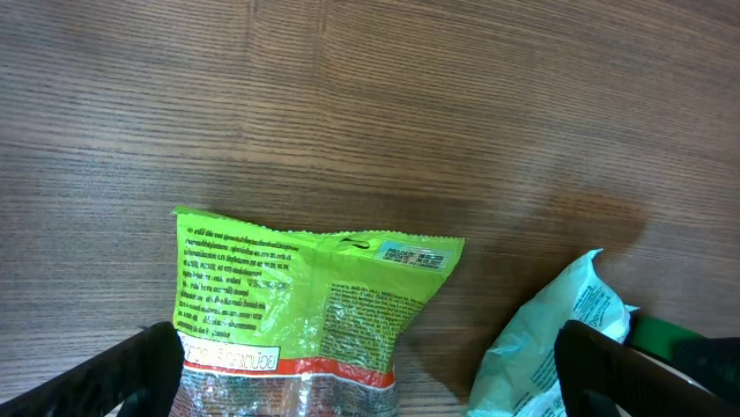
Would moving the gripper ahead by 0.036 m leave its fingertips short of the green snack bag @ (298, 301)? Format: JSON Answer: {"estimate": true}
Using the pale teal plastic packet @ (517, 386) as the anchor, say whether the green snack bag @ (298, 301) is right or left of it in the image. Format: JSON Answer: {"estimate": "left"}
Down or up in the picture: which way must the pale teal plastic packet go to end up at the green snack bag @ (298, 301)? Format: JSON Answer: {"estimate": "up"}
